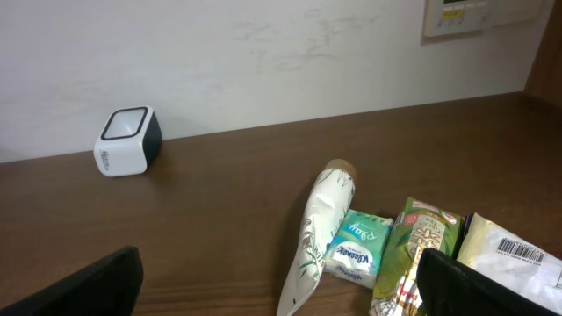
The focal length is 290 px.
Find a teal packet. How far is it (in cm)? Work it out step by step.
Pixel: (354, 251)
Opposite edges: (334, 238), (382, 254)
Apparent span = √((382 - 334)² + (254 - 238)²) = 51 px
True span ≈ 4.5 cm
Depth = focal length × true span / apparent span = 290 × 4.5 / 51 = 25.6 cm
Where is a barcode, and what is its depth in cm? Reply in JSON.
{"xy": [510, 246], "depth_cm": 21.6}
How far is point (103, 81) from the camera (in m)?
0.566
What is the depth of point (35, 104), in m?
0.583
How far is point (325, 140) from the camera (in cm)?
53.4
